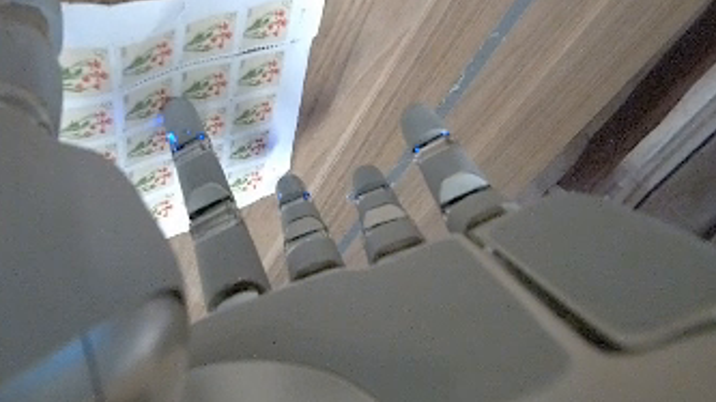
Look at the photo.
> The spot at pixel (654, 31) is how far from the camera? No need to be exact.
44cm.
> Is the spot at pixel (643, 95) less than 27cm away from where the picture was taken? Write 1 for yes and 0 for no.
0
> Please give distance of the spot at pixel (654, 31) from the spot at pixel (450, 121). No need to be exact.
21cm.
